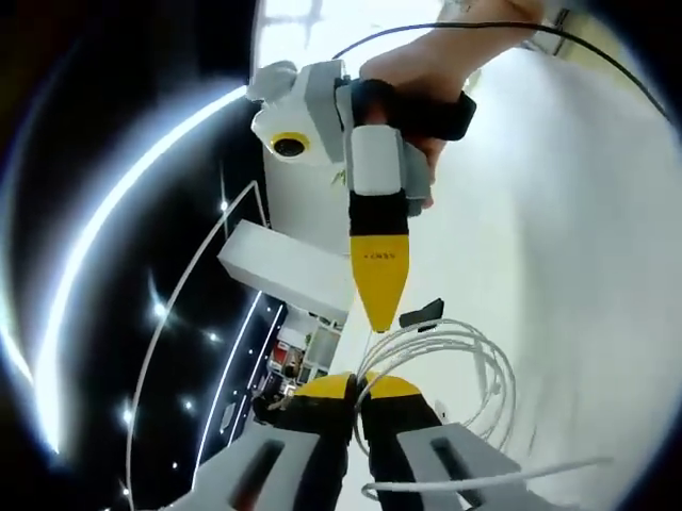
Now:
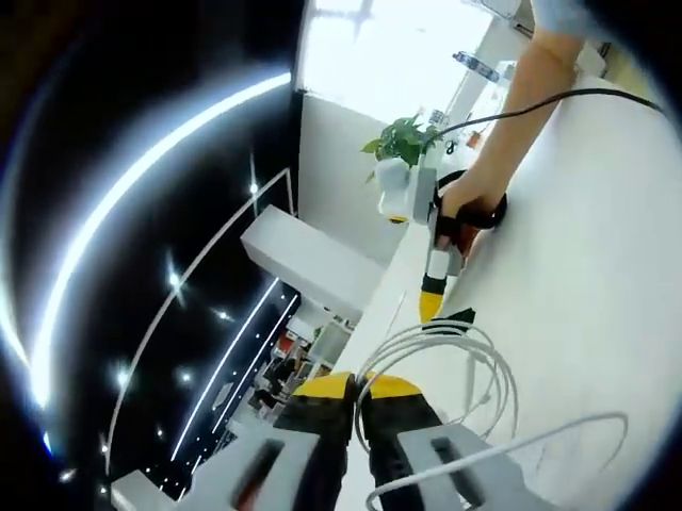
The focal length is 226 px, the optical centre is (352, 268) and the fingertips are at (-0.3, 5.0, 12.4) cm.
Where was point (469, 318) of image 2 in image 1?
[440, 309]
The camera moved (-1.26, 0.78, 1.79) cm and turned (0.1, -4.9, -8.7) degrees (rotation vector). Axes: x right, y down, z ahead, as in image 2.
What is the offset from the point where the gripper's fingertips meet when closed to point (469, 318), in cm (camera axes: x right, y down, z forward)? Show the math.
In image 1: (440, 309)
Lens distortion: too large to triangulate
Depth by eye ~ 19.9 cm
Right of the camera ~ 11.7 cm
Down from the camera ~ 5.0 cm
From the fingertips = (right, down, depth) - fingertips = (11.7, 5.0, 19.9) - (-0.3, 5.0, 12.4) = (12.0, 0.0, 7.5) cm
Between the fingers? no
